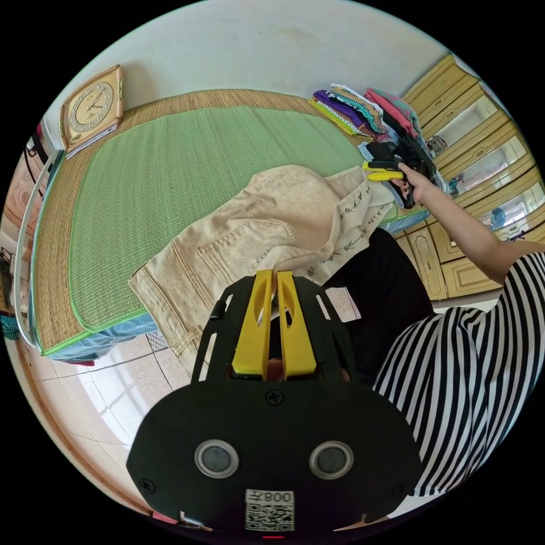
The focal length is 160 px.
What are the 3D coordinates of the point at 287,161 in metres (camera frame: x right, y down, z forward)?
(0.037, -0.388, 0.451)

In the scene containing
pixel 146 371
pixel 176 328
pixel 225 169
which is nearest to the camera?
pixel 176 328

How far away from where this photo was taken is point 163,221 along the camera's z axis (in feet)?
0.99

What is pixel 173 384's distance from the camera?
0.75 meters

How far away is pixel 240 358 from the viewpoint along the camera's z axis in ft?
0.21

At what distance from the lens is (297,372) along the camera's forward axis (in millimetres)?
61

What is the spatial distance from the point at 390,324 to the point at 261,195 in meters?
0.47

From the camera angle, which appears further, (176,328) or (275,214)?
(275,214)

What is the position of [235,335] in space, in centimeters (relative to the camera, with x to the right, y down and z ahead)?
(-2.0, 2.8, 7.4)

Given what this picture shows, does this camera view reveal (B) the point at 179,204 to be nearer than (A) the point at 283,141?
Yes

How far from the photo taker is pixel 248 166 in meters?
0.40

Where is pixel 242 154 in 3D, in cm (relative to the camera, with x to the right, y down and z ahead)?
(-10.5, -38.5, 40.5)

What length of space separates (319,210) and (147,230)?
0.45m

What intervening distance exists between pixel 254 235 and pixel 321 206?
8.87 inches

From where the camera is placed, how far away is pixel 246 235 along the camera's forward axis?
0.34 meters

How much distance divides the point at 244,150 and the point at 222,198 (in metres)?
0.23

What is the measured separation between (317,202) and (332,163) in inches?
11.42

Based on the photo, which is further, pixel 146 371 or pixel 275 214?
pixel 146 371

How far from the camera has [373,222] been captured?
494mm

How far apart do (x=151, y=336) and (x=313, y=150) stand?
1282 millimetres

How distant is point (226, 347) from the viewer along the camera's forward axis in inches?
2.71

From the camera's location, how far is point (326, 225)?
42.3cm

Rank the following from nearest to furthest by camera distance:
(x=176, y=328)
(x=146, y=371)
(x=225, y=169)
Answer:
(x=176, y=328)
(x=225, y=169)
(x=146, y=371)
